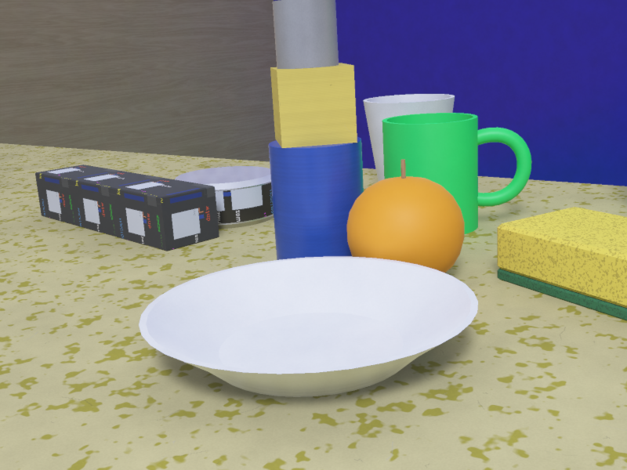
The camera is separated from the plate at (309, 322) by 38.4 centimeters.
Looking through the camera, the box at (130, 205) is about 56.5 centimeters away.
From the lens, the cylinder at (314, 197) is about 45.1 centimeters away.
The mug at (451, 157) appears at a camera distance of 52.4 centimeters.
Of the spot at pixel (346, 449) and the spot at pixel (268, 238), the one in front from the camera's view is the spot at pixel (346, 449).
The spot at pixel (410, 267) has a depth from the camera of 39.7 centimeters.
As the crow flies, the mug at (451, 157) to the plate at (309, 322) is 19.3 centimeters.
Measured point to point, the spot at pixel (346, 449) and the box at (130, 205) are 33.9 centimeters apart.
